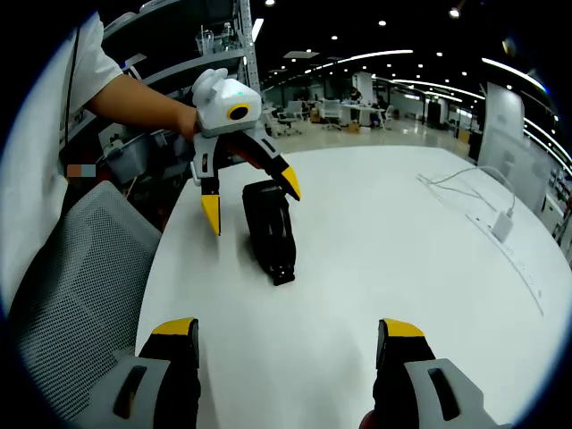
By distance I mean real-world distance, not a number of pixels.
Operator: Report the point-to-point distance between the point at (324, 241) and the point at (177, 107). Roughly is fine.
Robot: 32 cm.
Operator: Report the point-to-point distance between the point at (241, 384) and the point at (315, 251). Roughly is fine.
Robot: 18 cm.
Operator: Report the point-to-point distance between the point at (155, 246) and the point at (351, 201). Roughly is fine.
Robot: 38 cm.
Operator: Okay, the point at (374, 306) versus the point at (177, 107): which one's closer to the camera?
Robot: The point at (374, 306).
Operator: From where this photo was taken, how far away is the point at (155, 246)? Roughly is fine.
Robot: 30 cm.
